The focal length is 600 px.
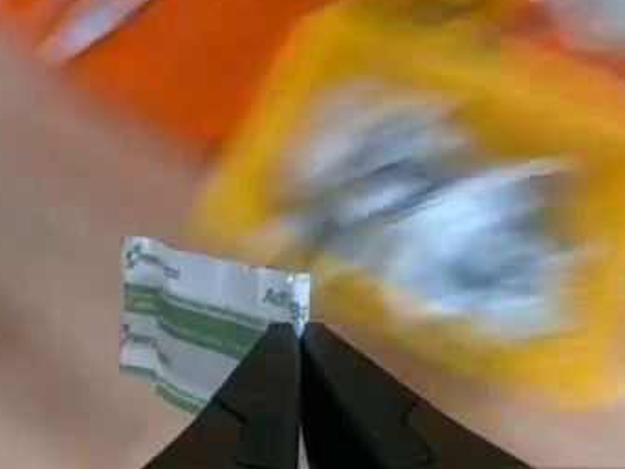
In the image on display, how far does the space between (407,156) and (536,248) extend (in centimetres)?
6.2

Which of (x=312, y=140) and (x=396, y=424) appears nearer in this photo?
(x=396, y=424)

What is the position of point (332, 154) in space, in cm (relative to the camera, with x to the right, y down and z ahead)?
(0.8, -3.4, 25.7)

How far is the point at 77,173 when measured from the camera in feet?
0.938

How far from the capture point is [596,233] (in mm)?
257

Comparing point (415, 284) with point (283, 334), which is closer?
point (283, 334)

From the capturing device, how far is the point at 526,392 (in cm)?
25.7

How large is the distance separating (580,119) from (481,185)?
0.045 m

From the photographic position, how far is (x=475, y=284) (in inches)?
9.32

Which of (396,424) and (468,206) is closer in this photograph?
(396,424)

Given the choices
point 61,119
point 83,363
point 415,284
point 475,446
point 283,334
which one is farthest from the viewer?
point 61,119

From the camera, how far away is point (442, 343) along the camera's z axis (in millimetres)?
238

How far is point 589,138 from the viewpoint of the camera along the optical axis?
0.254 m

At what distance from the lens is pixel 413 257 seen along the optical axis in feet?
0.790

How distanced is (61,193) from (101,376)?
93 mm

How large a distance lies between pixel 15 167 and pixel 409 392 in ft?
0.886

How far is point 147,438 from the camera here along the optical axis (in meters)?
0.246

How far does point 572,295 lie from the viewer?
9.70 inches

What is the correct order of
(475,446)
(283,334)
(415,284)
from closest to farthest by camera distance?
(475,446), (283,334), (415,284)

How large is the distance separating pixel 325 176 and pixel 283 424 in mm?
196

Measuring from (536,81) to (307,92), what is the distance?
9.1 centimetres

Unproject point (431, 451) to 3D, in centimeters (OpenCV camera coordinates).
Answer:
(1.2, 2.2, 6.2)

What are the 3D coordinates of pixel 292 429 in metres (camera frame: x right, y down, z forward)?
(-0.002, 0.022, 0.067)
